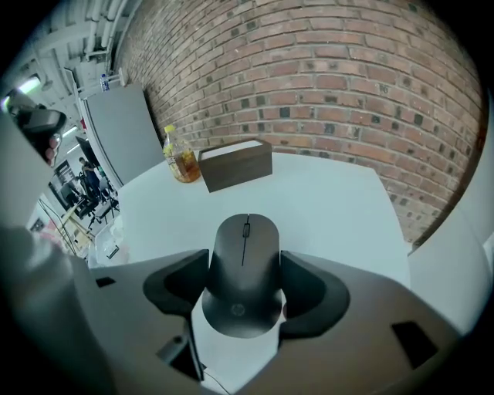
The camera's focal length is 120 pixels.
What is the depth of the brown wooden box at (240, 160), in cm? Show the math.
Actual size ~ 19.6 cm
Endpoints: (201, 172), (271, 151)
Size in the image = sqrt((271 - 201)**2 + (172 - 151)**2) = 73 px
Depth = focal length * actual size / size in the image = 120 * 19.6 / 73 = 32.2 cm
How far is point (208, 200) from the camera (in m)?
0.30
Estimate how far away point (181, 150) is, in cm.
32.8
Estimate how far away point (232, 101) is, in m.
0.47
